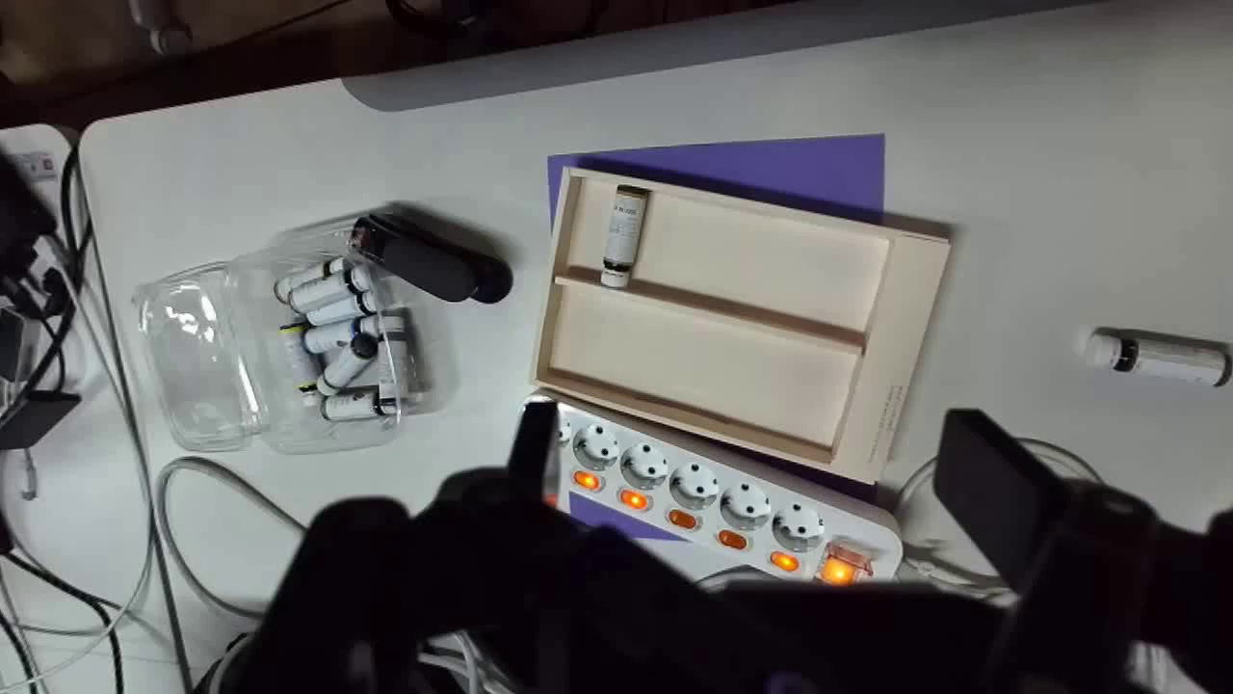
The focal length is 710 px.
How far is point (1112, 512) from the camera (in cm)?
11.3
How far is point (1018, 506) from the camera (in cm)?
13.0
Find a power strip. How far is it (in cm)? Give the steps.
Location: (652, 483)
Opposite edges: (697, 544), (726, 449)
Size in the image = sqrt((726 - 697)^2 + (544 - 449)^2) = 99 px
Real size ≈ 8.0 cm
Depth = focal length * real size / size in the image = 710 * 8.0 / 99 = 57.4 cm
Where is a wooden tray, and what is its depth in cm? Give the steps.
Location: (751, 345)
Opposite edges: (547, 289), (915, 362)
Size in the image = sqrt((915 - 547)^2 + (362 - 289)^2) = 375 px
Real size ≈ 28.9 cm
Depth = focal length * real size / size in the image = 710 * 28.9 / 375 = 54.7 cm
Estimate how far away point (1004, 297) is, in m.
0.507
